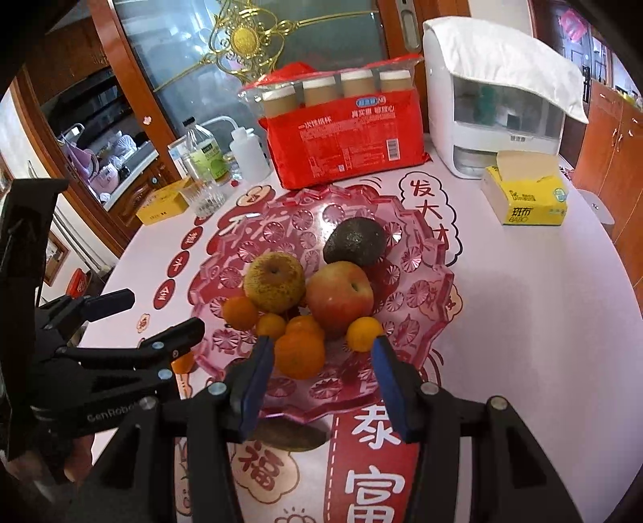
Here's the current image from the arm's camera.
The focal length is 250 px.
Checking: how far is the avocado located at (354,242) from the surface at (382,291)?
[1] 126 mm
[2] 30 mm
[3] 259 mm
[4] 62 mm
4
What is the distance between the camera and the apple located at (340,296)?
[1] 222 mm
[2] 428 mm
1
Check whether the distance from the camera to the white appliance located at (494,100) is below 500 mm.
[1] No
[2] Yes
2
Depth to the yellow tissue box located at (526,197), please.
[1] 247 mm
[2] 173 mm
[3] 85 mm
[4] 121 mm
1
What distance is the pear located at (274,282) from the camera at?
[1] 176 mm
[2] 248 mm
2
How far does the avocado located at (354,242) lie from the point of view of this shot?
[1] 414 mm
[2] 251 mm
2
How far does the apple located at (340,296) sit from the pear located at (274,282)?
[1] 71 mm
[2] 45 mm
1
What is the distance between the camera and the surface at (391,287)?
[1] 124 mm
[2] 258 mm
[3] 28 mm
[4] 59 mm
2
